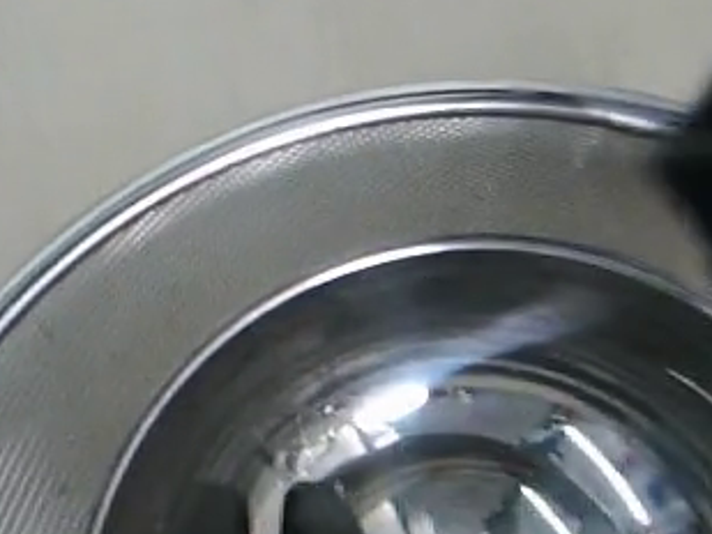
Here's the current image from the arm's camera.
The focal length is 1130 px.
the spot at pixel (144, 54) camera range - 29 cm
the spot at pixel (362, 33) camera range - 29 cm
the spot at pixel (699, 445) camera range - 21 cm
the spot at pixel (208, 19) camera range - 29 cm
the spot at pixel (653, 291) camera range - 20 cm
the spot at pixel (194, 281) camera range - 22 cm
